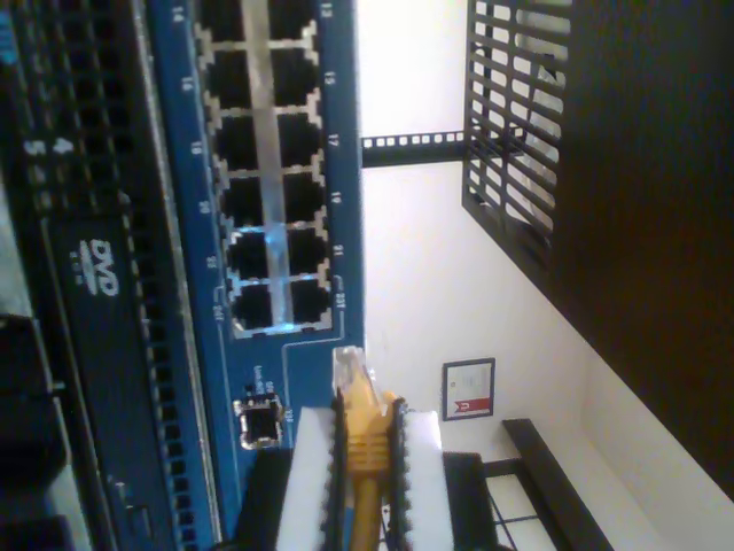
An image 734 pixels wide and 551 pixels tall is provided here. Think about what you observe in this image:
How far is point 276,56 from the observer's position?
0.505 ft

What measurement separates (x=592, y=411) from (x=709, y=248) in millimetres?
3453

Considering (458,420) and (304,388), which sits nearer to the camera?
(304,388)

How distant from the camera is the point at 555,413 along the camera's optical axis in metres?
3.430

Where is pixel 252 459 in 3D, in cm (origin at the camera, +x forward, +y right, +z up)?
(19.6, -3.4, -5.2)

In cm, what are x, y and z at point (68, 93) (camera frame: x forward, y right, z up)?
(13.9, -6.1, 3.5)

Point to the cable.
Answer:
(366, 433)

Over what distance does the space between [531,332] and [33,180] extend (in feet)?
10.230

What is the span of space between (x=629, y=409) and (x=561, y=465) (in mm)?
495

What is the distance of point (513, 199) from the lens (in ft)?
1.614

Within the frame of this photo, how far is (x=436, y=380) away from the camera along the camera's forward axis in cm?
316.8

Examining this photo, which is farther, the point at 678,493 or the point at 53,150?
the point at 678,493

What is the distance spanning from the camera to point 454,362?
3163 millimetres

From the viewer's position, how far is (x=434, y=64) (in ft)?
6.949

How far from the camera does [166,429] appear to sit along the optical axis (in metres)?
0.175

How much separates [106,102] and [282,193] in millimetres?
44

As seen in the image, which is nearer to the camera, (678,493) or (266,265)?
(266,265)

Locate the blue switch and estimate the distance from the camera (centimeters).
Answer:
(301, 379), 18.9 centimeters

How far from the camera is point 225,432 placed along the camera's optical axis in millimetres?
189
